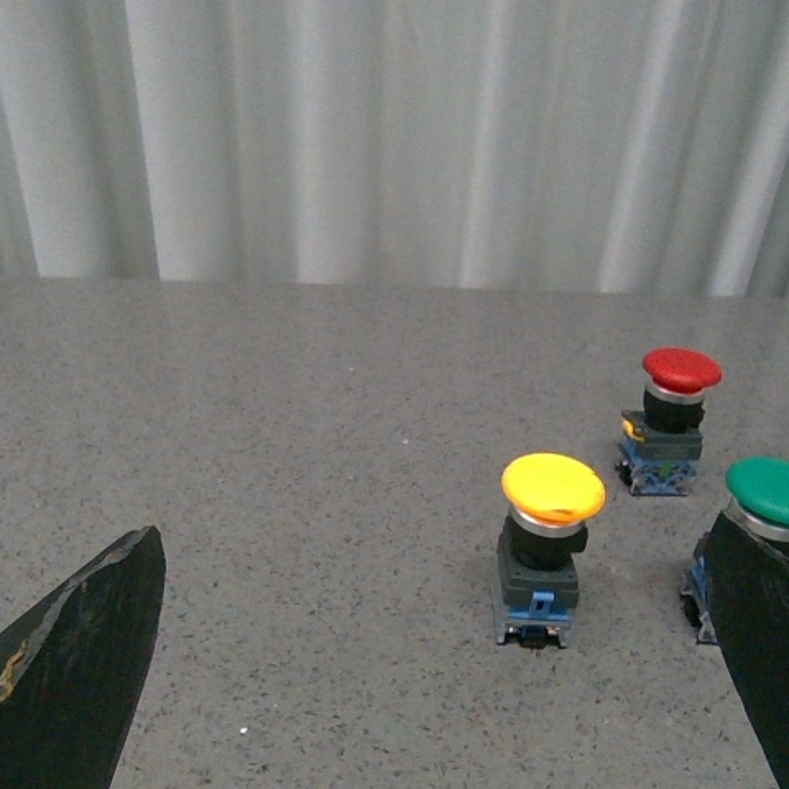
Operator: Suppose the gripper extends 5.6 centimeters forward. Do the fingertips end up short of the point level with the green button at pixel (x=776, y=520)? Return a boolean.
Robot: True
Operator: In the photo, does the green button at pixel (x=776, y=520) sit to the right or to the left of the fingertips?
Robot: right
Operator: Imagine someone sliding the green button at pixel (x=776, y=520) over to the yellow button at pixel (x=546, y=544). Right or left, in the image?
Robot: left
